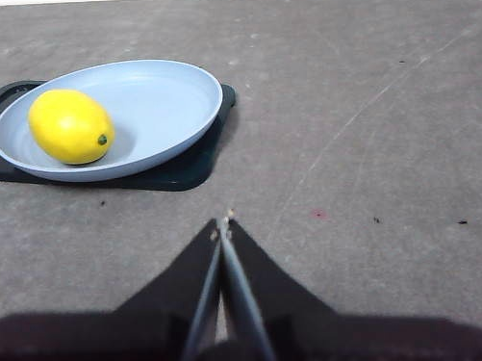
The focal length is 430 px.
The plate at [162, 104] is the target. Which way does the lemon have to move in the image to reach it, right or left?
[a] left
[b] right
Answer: [b]
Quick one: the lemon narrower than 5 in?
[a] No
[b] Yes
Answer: [b]
